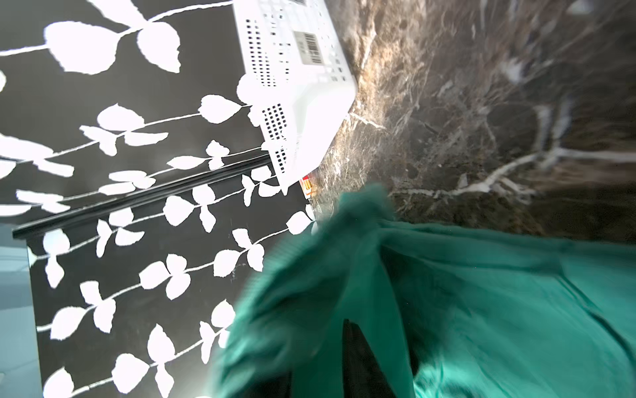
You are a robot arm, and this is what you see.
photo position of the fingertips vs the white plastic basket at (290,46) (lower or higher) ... lower
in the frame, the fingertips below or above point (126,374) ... above
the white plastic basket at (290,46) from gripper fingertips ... 26.1 cm
